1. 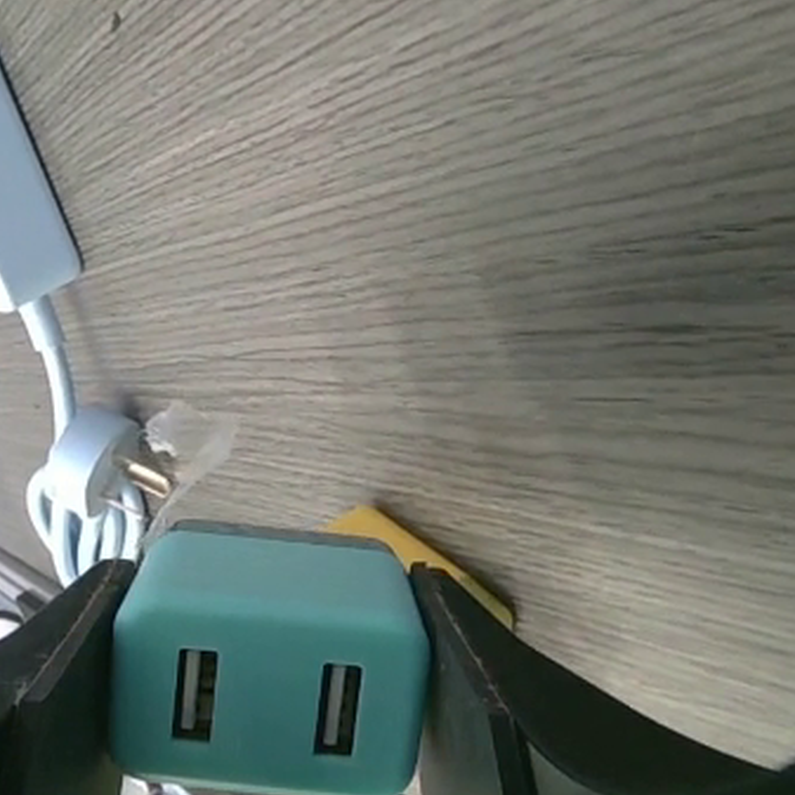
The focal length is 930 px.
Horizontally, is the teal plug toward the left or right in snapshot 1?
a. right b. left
b
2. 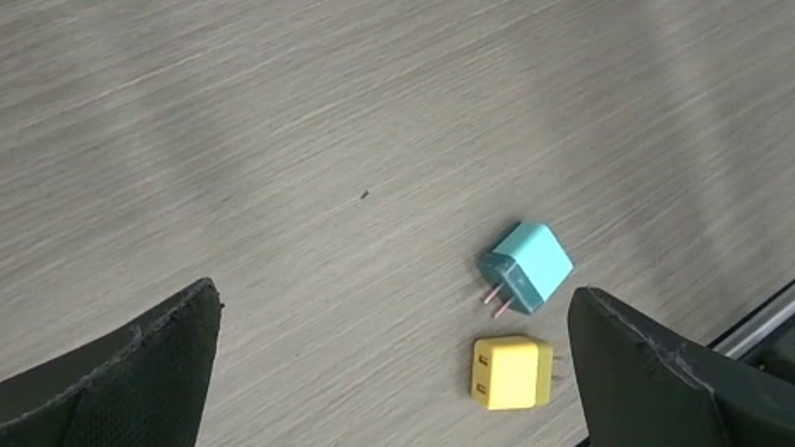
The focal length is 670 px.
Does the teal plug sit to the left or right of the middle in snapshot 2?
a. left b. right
b
